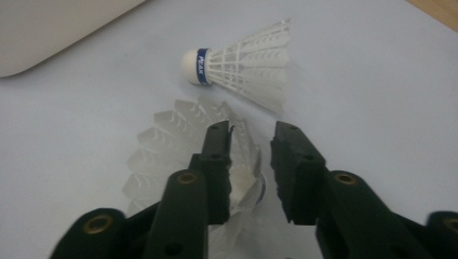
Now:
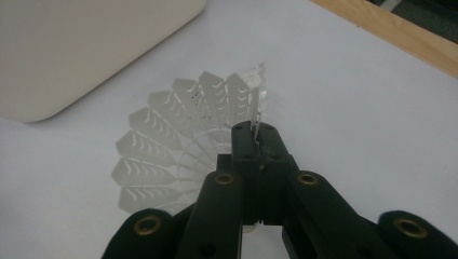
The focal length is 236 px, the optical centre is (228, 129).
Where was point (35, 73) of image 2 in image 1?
out of view
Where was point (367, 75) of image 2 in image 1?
[403, 49]
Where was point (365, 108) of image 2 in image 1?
[399, 87]
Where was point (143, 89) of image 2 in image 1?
[137, 47]
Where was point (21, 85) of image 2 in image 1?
out of view
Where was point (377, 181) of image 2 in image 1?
[411, 173]
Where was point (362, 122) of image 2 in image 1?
[395, 103]
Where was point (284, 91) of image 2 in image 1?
[307, 61]
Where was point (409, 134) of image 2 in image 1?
[450, 120]
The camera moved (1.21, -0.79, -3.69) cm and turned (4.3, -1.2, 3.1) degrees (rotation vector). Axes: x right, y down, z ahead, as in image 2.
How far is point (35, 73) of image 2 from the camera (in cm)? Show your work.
Same point in image 1: out of view, so can't triangulate
Depth by eye ≈ 16.7 cm
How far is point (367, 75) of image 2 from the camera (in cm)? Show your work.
Same point in image 1: (403, 49)
Lens distortion: small
Corrected for the turn = (403, 49) rotated by (-4.3, 1.2, -3.1) degrees = (402, 58)
Parallax in x = 402 - 367 = 35 px
Pixels from centre = 402 - 228 = 174 px
Depth = (focal length × move right - pixels from centre × move ahead) / parallax = (236 × 1.21 - 174 × (-3.69)) / 35 = (285.56 - (-642.06)) / 35 = 927.62 / 35 = 26.5 cm
